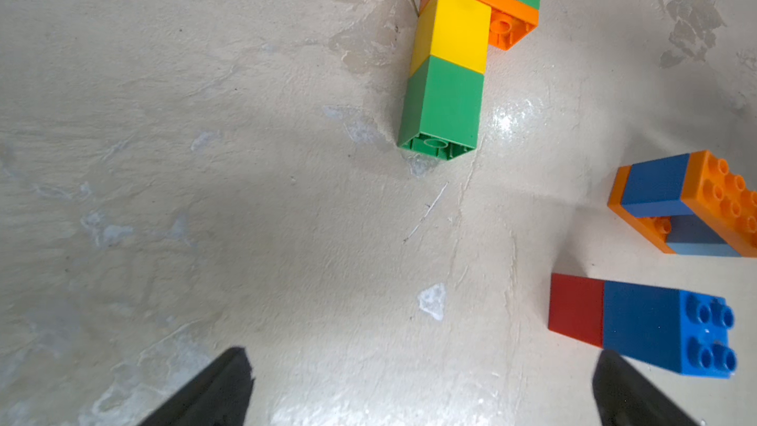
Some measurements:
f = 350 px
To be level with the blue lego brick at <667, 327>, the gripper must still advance 0.043 m.
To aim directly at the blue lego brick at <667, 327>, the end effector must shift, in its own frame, down.
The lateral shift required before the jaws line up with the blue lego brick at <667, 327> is 0.104 m to the right.
